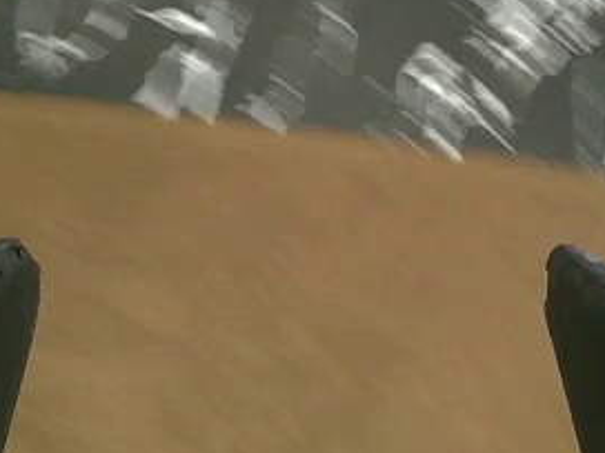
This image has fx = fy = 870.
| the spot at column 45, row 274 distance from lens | 32.8 centimetres |
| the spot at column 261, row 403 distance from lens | 35.3 centimetres |
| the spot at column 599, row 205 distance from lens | 42.5 centimetres |
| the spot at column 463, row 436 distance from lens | 38.3 centimetres |
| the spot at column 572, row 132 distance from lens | 42.6 centimetres |
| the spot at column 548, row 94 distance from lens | 42.4 centimetres |
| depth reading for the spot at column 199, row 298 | 34.8 centimetres |
